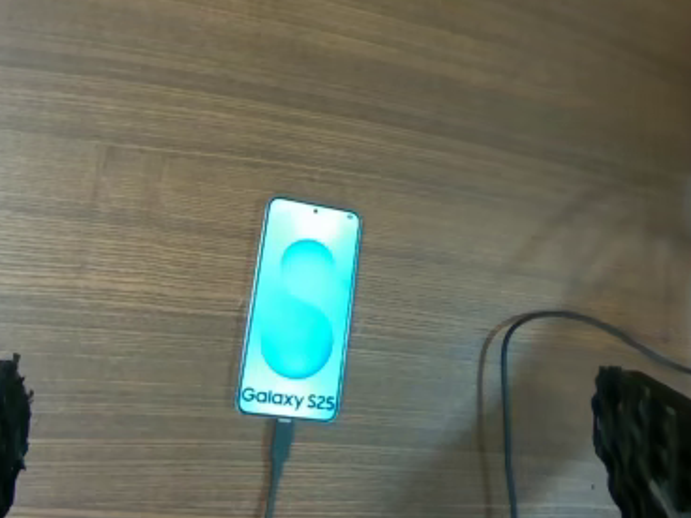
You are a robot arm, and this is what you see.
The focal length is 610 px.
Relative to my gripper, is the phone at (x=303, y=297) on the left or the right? Left!
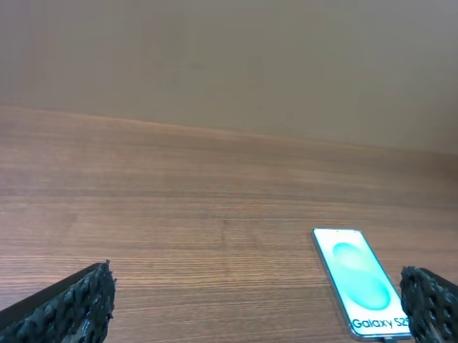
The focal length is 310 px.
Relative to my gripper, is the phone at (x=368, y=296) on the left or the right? Right!
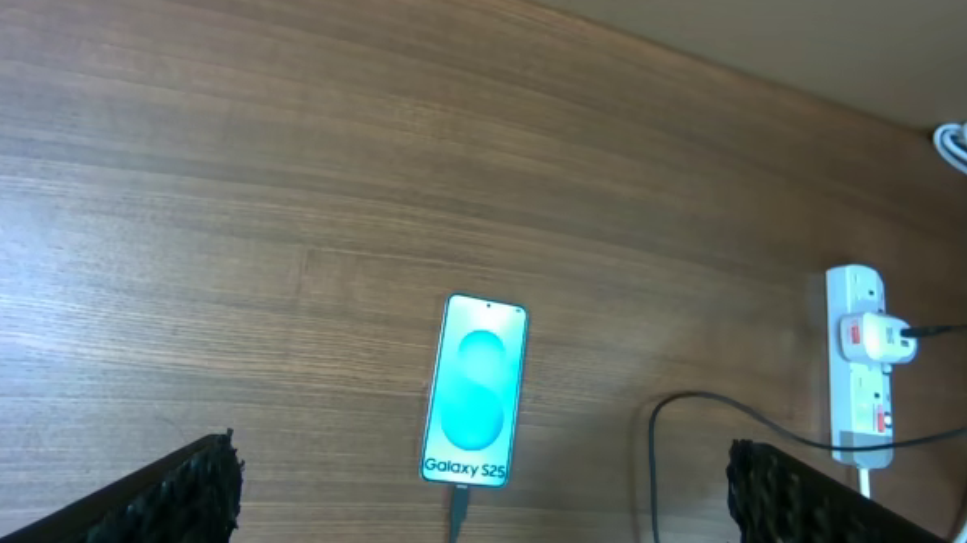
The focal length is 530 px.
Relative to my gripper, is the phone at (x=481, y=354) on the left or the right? Left!
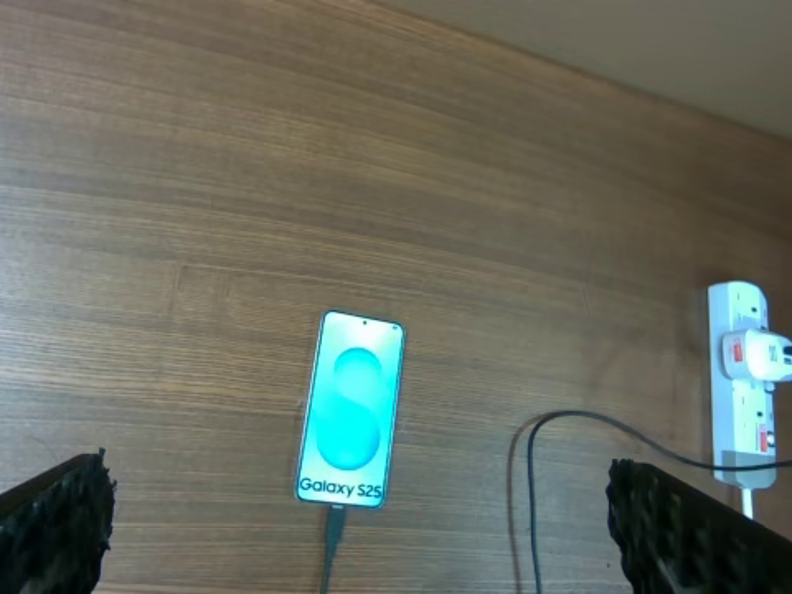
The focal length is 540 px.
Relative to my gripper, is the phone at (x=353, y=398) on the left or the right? Left!
